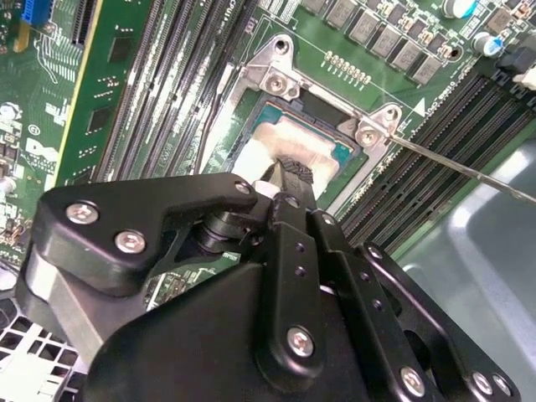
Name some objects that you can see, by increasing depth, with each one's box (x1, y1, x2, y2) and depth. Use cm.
- green motherboard: [0, 0, 536, 265], 11.6 cm
- cylindrical capacitor: [472, 32, 503, 58], 12.3 cm
- black memory slot: [142, 1, 227, 178], 12.9 cm
- black memory slot: [117, 0, 196, 179], 13.0 cm
- black memory slot: [95, 0, 165, 182], 15.9 cm

